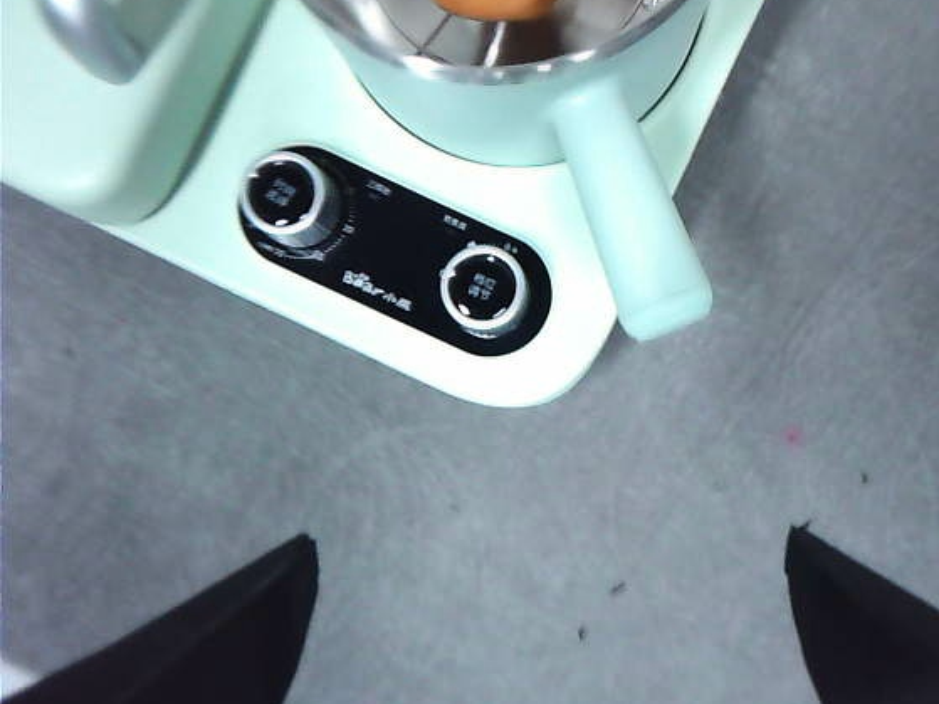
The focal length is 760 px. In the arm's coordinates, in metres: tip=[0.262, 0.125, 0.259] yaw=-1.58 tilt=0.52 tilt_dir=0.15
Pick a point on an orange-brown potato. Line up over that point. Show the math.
Orange-brown potato: at (494, 7)
Spot straight below the gripper: (592, 510)
Error right in the image: about -0.028 m
Error up in the image: about 0.159 m
Image right, in the arm's axes = (cos(yaw), sin(yaw)) = (cos(-1.58), sin(-1.58)) = (-0.009, -1.000)
Image up, in the arm's axes = (-sin(yaw), cos(yaw)) = (1.000, -0.009)
Move = error right * image right + error up * image up = -0.028 * (-0.009, -1.000) + 0.159 * (1.000, -0.009) = (0.159, 0.027) m
New position = tip + move = (0.262, 0.125) + (0.159, 0.027) = (0.421, 0.152) m
Distance to move = sqrt(0.159^2 + 0.027^2) = 0.161 m
Lined up already (within 0.02 m)? 0.161 >= 0.02, so no
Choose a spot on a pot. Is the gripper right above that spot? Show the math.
Pot: at (558, 88)
Spot straight below the gripper: (592, 510)
Error right in the image: about -0.008 m
Error up in the image: about 0.134 m
Image right, in the arm's axes = (cos(yaw), sin(yaw)) = (cos(-1.58), sin(-1.58)) = (-0.009, -1.000)
Image up, in the arm's axes = (-sin(yaw), cos(yaw)) = (1.000, -0.009)
Move = error right * image right + error up * image up = -0.008 * (-0.009, -1.000) + 0.134 * (1.000, -0.009) = (0.134, 0.007) m
New position = tip + move = (0.262, 0.125) + (0.134, 0.007) = (0.396, 0.132) m
Distance to move = sqrt(0.134^2 + 0.007^2) = 0.134 m
Lined up (within 0.02 m)? 0.134 >= 0.02, so no
